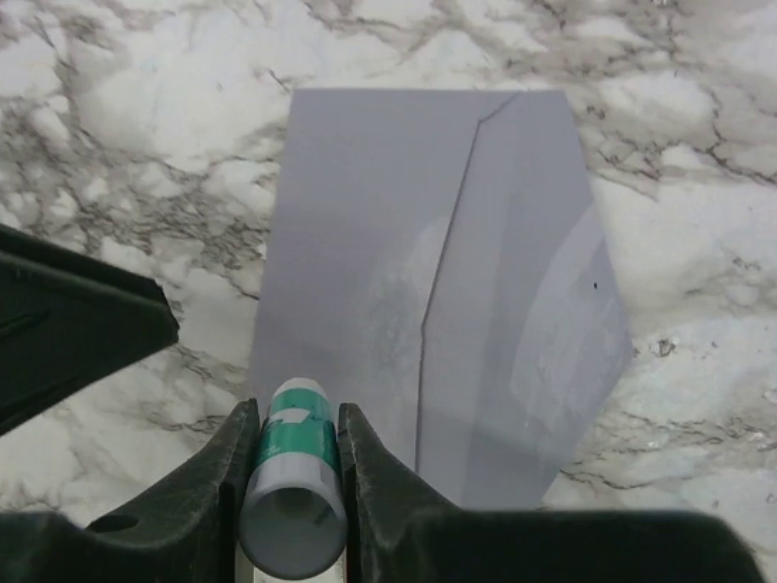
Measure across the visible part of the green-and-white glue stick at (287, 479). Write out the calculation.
Actual size ≈ 1.7 cm
Endpoints: (250, 479), (339, 479)
Apparent size = 339 - 250 = 89 px
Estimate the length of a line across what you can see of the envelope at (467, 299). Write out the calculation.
Actual size ≈ 16.3 cm
Endpoints: (261, 296), (620, 302)
Apparent size = sqrt((620 - 261)^2 + (302 - 296)^2) = 359 px
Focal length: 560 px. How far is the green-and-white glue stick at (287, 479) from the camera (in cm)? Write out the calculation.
Distance from the camera = focal length * actual size / apparent size = 560 * 1.7 / 89 = 10.7 cm
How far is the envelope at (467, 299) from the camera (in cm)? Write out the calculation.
Distance from the camera = focal length * actual size / apparent size = 560 * 16.3 / 359 = 25.4 cm
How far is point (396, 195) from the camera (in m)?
0.262
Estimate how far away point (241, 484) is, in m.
0.105
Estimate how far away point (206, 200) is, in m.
0.293
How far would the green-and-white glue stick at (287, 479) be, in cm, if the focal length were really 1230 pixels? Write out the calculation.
Distance from the camera = focal length * actual size / apparent size = 1230 * 1.7 / 89 = 23.5 cm
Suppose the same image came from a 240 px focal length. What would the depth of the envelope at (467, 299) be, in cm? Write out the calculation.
Distance from the camera = focal length * actual size / apparent size = 240 * 16.3 / 359 = 10.9 cm
